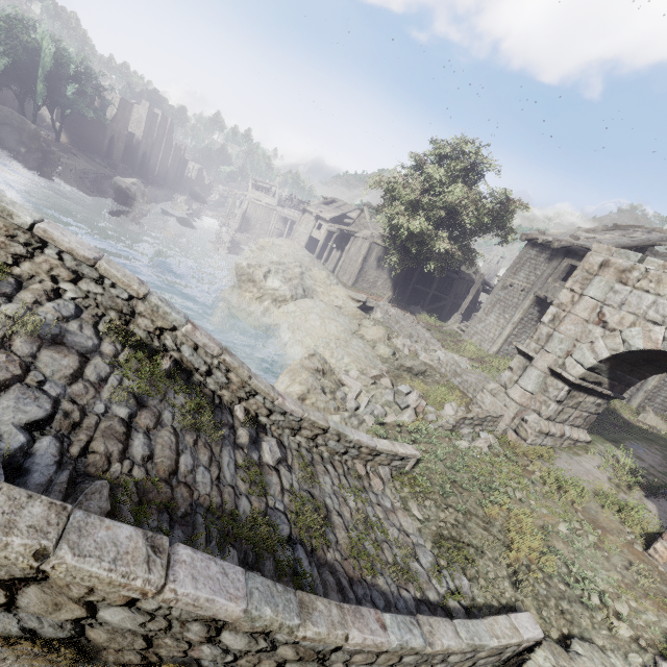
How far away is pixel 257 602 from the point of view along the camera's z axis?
8.80 feet

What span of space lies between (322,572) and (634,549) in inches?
295

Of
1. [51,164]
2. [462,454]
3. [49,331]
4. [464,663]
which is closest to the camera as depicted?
[49,331]

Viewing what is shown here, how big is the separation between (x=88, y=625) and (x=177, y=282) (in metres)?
20.8

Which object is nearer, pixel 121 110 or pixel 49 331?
pixel 49 331

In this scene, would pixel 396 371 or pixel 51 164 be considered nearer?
pixel 396 371

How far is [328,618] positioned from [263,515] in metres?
1.69

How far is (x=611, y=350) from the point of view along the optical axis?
29.5ft

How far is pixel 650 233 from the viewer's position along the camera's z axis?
59.9 feet

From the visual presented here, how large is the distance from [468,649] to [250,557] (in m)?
3.24

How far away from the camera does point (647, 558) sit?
23.8ft

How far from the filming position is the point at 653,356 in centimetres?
884

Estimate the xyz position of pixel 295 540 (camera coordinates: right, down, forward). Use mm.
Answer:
(-540, 2937, 4734)

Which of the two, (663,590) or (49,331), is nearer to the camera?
(49,331)

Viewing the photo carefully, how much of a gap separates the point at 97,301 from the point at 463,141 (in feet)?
86.7

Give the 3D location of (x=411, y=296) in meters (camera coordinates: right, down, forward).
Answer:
(8.30, -3.96, 35.66)

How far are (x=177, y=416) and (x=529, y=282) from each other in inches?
830

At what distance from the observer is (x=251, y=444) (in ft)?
18.7

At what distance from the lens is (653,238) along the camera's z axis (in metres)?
16.6

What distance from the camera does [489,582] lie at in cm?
635

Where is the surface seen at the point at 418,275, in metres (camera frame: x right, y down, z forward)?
(8.94, -6.09, 35.09)

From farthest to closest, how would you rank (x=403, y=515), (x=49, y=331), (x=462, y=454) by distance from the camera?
(x=462, y=454), (x=403, y=515), (x=49, y=331)

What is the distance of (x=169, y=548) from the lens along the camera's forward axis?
243 cm
